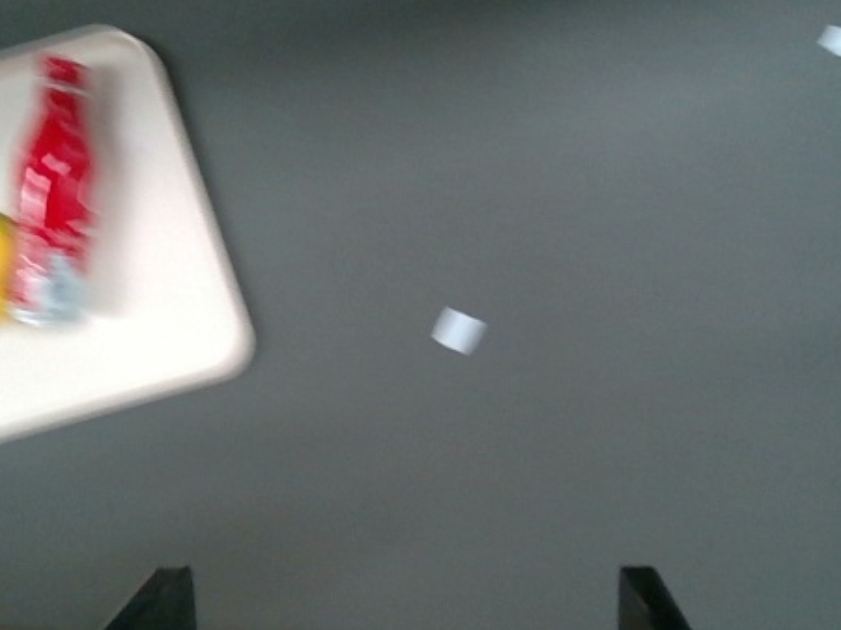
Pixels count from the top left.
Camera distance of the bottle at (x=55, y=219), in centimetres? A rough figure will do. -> Approximately 50cm.
